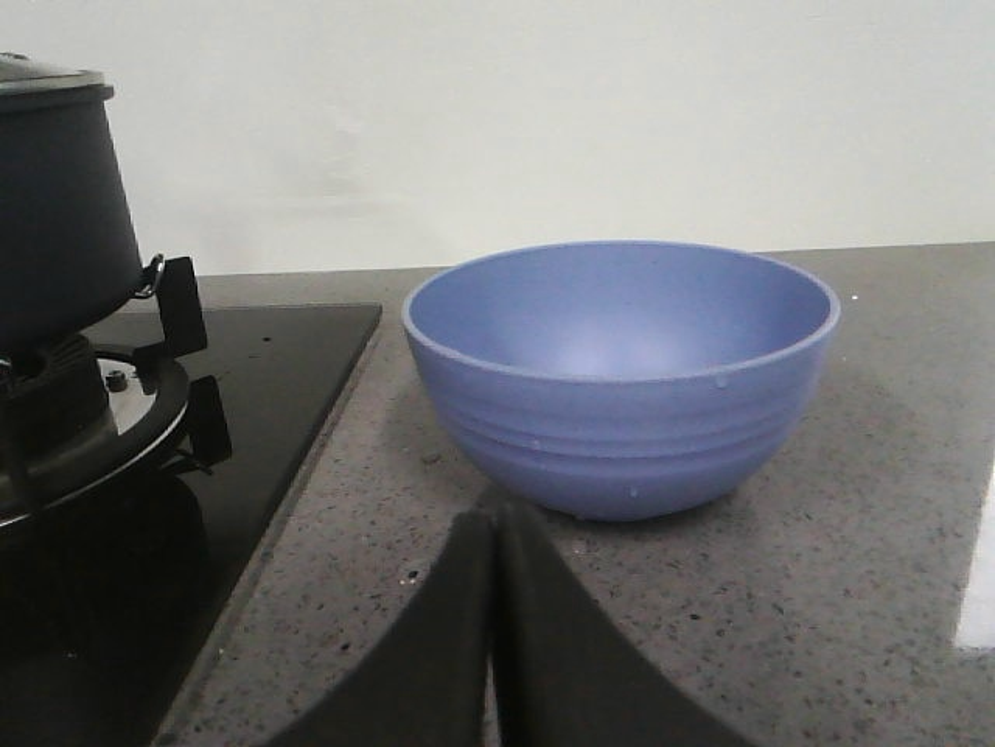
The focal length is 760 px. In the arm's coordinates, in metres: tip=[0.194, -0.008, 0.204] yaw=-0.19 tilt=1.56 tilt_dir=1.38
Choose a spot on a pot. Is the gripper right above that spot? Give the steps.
Pot: at (55, 204)
Spot straight below the gripper: below the picture
Gap right in the picture ≈ -0.152 m
Gap up in the picture ≈ 0.176 m
Picture right, in the arm's axes = (cos(yaw), sin(yaw)) = (cos(-0.19), sin(-0.19)) = (0.982, -0.189)
Picture up, in the arm's axes = (-sin(yaw), cos(yaw)) = (0.189, 0.982)
Move = gap right × picture right + gap up × picture up = -0.152 × (0.982, -0.189) + 0.176 × (0.189, 0.982) = (-0.116, 0.202) m
New position = tip + move = (0.194, -0.008) + (-0.116, 0.202) = (0.078, 0.194) m
Length of the move = √((-0.116)² + 0.202²) = 0.233 m
Lined up (within 0.02 m)? 0.233 ≥ 0.02, so no
